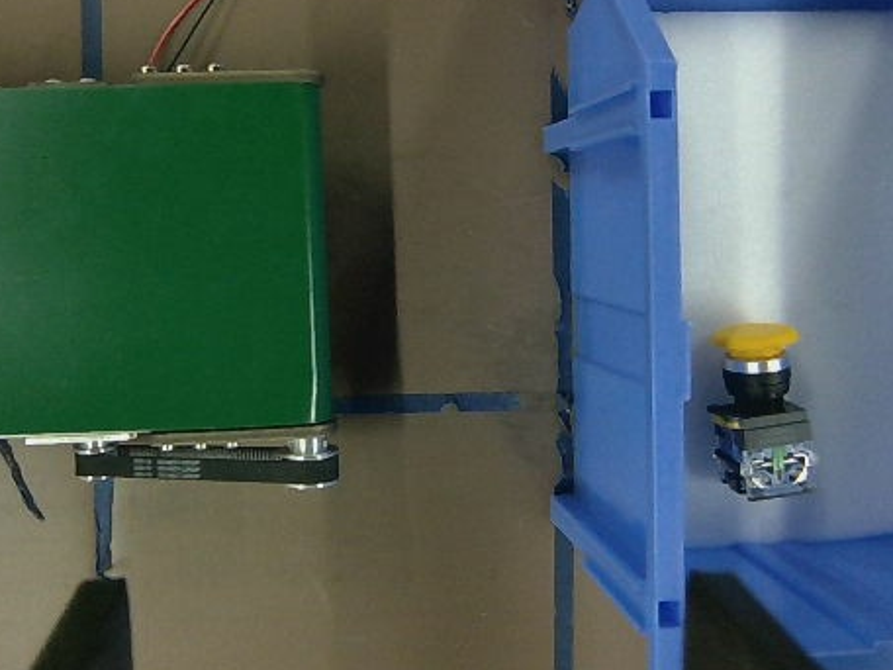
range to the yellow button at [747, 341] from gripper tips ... 31.4 centimeters
